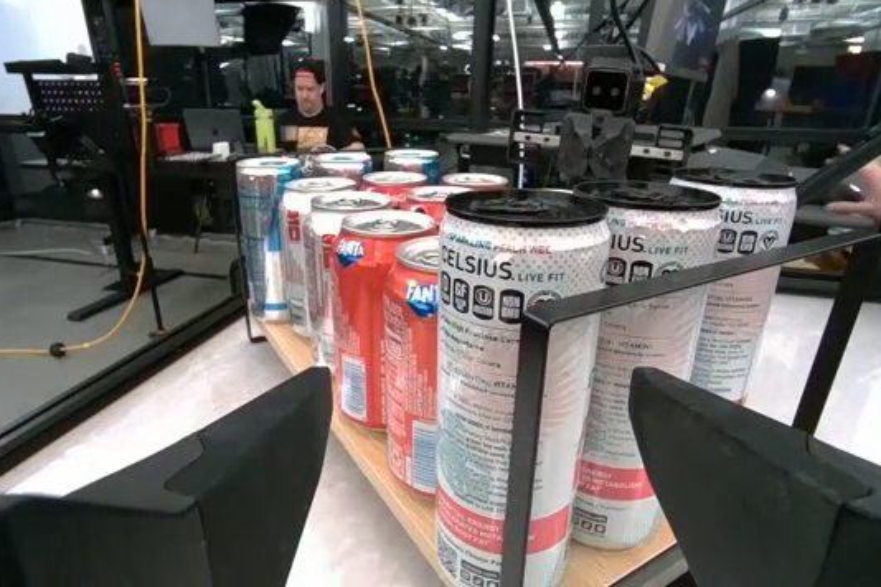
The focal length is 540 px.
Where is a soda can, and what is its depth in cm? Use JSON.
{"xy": [411, 292], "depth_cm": 22.9}
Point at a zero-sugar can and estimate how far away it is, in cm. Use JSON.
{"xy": [375, 231], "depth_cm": 28.2}
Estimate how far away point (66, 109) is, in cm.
197.2
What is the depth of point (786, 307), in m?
0.631
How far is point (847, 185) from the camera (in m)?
0.851
